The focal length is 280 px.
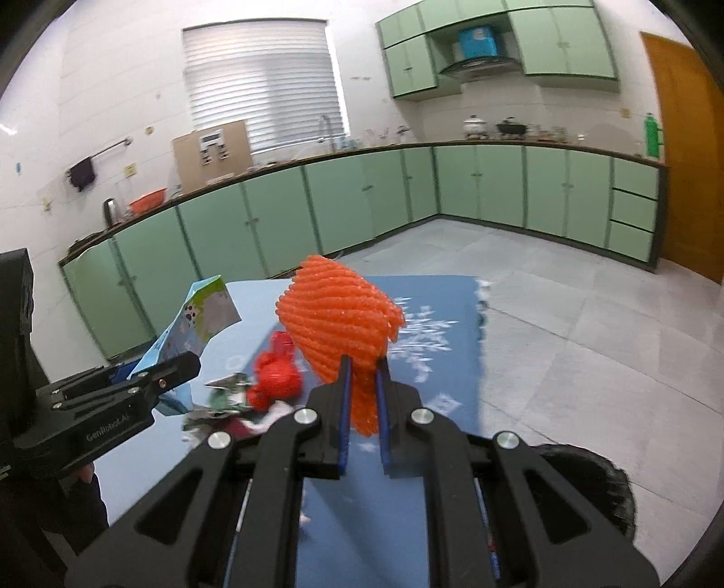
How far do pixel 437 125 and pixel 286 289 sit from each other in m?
2.988

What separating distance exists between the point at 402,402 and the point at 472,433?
186mm

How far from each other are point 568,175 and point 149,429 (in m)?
2.334

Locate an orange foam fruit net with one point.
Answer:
[340, 321]

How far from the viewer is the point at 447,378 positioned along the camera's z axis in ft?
0.928

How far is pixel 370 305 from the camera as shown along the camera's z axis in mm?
133

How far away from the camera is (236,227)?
1.562 meters

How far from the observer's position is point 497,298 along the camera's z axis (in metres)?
1.276

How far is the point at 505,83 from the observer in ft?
5.786

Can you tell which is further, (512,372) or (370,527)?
(512,372)

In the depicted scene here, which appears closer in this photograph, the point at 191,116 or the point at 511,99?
the point at 191,116

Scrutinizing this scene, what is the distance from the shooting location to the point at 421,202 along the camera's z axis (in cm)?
242.0

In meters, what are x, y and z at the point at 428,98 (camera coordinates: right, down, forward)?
(0.726, -2.212, 2.472)

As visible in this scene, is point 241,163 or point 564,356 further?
point 241,163

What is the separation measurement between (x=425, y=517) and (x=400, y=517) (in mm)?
19

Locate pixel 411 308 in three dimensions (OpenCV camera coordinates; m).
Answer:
(0.072, 0.018, 0.420)

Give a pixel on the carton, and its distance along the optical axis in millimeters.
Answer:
(199, 321), 187 millimeters

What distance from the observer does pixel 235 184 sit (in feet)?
4.814

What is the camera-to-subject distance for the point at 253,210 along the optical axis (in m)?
1.594
